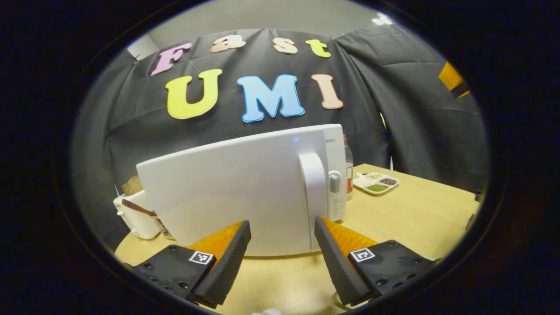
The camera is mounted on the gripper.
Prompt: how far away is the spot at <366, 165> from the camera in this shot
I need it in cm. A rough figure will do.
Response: Roughly 67 centimeters.

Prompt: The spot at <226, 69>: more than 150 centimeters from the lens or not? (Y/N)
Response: N.

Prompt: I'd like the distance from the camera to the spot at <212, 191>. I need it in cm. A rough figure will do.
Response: Roughly 16 centimeters.

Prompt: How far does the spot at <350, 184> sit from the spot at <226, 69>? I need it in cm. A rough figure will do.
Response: Roughly 92 centimeters.

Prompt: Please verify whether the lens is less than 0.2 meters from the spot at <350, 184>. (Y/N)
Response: N.

